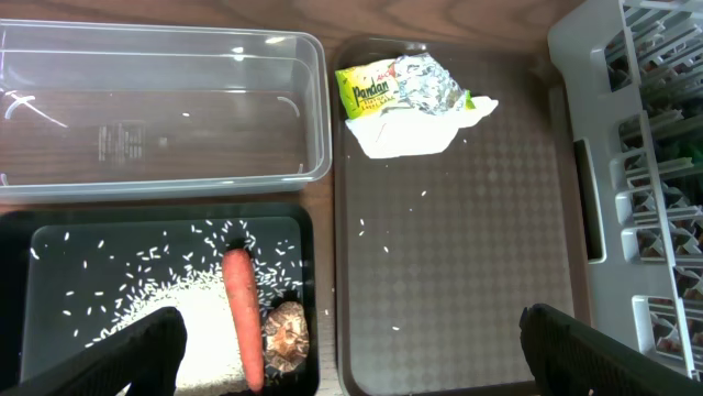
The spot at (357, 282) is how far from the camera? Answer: Around 375 millimetres.
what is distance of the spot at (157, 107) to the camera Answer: Around 365 millimetres.
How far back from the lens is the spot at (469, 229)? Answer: Around 410 millimetres.
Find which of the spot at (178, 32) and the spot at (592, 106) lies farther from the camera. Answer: The spot at (592, 106).
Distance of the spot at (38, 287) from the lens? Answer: Around 320 millimetres.
